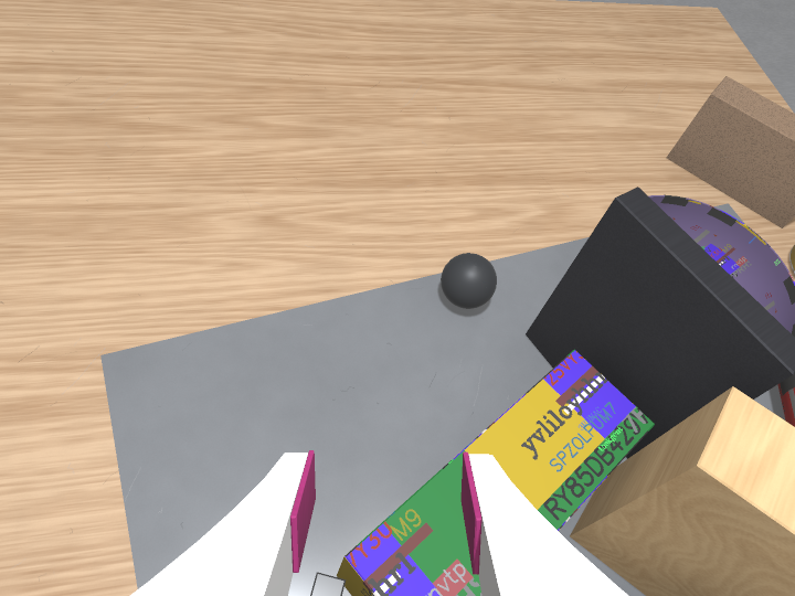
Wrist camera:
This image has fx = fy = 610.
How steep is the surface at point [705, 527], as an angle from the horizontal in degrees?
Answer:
90 degrees
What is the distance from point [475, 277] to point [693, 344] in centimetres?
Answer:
14.7 centimetres
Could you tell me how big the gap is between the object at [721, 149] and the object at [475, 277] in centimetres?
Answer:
25.0 centimetres
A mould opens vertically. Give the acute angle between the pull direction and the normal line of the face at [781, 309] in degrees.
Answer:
78 degrees
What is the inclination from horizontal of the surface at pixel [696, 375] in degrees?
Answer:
90 degrees
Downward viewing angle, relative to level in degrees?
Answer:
56 degrees
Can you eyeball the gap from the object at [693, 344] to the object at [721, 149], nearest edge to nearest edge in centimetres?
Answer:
24.3 centimetres
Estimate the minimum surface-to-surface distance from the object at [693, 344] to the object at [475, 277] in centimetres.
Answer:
3.4 centimetres
